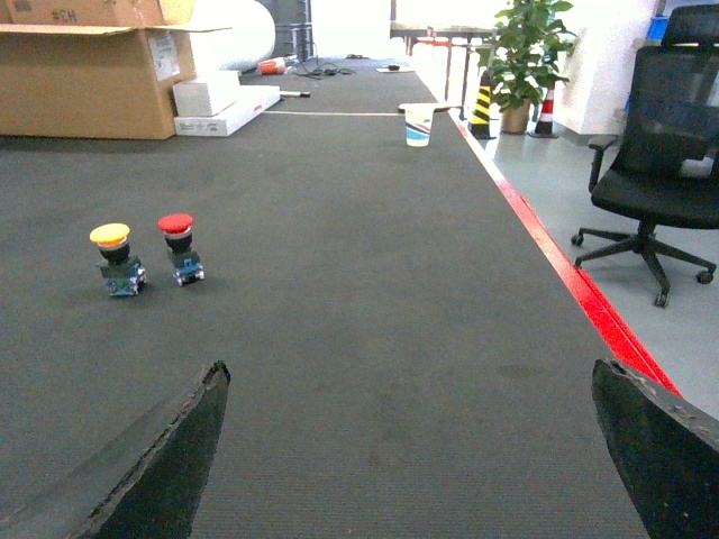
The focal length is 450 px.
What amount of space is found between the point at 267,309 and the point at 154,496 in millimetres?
435

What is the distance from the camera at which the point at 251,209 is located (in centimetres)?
75.3

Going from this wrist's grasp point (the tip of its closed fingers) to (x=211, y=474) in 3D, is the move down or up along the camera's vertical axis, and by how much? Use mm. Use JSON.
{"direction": "down", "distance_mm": 117}

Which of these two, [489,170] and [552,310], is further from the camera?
[489,170]

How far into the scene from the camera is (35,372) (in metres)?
0.41

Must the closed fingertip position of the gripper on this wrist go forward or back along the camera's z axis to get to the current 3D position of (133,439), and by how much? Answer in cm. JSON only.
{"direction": "back", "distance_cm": 2.8}

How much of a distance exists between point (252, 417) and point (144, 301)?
0.23 metres

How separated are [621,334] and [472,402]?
0.685 ft

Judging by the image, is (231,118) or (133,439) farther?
(231,118)

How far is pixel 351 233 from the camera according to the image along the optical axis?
0.68m

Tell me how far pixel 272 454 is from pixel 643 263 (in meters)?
2.39

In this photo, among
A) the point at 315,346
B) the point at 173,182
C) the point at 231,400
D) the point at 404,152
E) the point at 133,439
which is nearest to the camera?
the point at 133,439

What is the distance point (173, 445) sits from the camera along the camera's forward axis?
0.07 meters

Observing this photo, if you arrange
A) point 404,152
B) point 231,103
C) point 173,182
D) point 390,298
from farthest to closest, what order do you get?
point 231,103 > point 404,152 > point 173,182 > point 390,298

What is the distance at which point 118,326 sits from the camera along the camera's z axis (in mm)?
468

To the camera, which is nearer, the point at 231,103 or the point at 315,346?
the point at 315,346

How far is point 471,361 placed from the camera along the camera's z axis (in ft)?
1.41

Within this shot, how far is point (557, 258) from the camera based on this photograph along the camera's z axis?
2.027ft

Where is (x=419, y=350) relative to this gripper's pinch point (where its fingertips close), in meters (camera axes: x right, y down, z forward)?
(0.042, 0.047, 0.339)

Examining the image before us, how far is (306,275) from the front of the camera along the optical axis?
1.851 feet

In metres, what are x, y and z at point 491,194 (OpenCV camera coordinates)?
(0.230, -0.156, 0.832)

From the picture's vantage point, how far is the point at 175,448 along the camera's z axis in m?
0.08

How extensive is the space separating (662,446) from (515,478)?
0.28 meters

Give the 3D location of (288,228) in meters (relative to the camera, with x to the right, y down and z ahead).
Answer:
(-0.120, -0.078, 0.691)

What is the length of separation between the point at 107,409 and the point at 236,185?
1.824 feet

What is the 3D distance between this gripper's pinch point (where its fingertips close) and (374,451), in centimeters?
26.1

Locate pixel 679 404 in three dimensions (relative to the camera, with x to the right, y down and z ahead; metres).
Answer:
(0.059, 0.024, 0.085)
